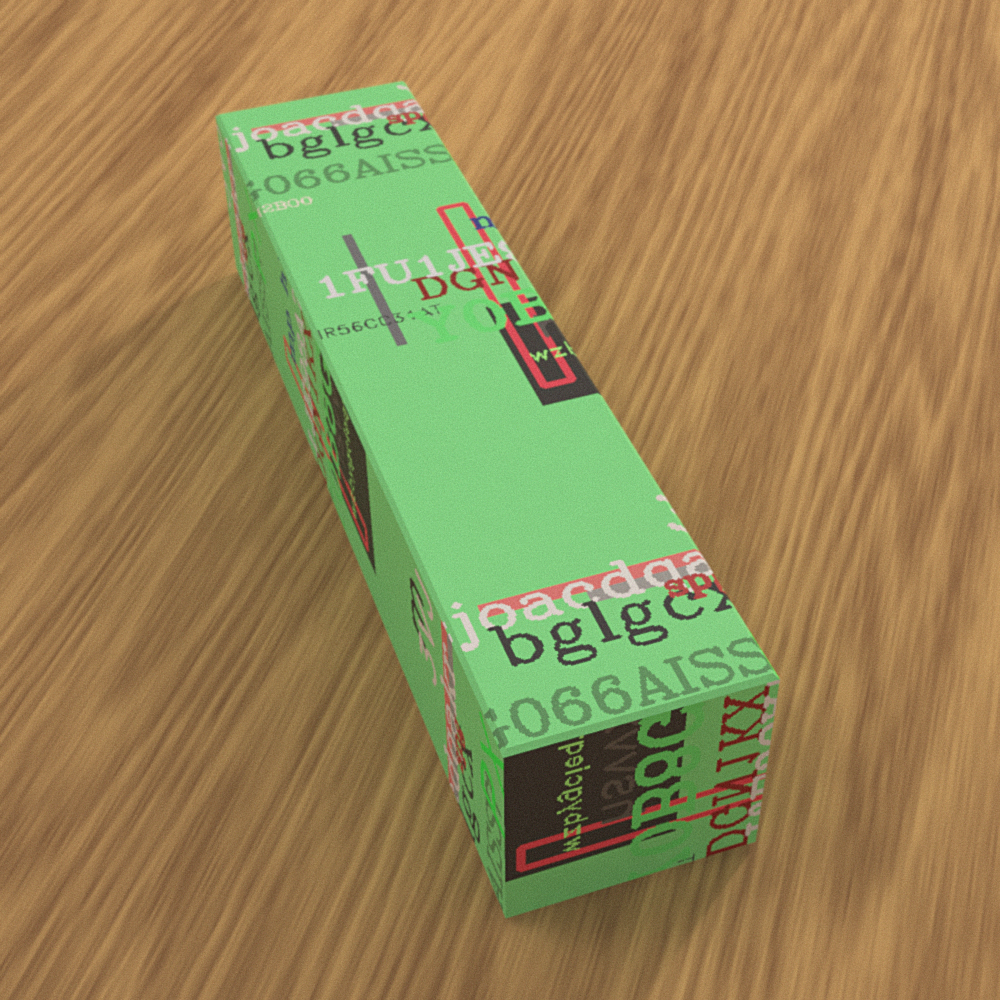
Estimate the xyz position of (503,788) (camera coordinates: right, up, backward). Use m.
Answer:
(0.000, -0.040, -0.235)

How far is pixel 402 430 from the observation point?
279 millimetres

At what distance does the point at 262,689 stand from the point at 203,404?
7.9 centimetres

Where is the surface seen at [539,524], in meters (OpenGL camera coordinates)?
(0.006, -0.004, -0.263)

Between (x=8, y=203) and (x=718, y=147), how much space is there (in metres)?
0.171

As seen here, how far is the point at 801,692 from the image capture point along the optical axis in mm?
289

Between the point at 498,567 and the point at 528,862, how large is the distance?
43 mm

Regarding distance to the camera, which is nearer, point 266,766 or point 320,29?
point 266,766

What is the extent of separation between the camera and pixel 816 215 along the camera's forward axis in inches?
15.58

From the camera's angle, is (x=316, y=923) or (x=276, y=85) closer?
(x=316, y=923)

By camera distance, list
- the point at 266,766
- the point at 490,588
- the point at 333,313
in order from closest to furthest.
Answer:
the point at 490,588, the point at 266,766, the point at 333,313

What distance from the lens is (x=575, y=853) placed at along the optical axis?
0.251 metres

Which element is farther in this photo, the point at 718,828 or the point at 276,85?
the point at 276,85

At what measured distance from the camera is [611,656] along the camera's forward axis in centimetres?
24.2

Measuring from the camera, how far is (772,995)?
0.247 metres

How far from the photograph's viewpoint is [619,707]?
0.236 meters

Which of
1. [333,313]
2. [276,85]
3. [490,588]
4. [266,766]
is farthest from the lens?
[276,85]

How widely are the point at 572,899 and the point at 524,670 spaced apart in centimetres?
4.2

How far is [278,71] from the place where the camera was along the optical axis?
17.65 inches

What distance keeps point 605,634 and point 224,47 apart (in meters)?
0.270

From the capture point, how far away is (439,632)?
253 millimetres

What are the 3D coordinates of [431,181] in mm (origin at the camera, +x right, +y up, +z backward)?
(-13, 62, -335)

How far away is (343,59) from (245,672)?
0.216 m
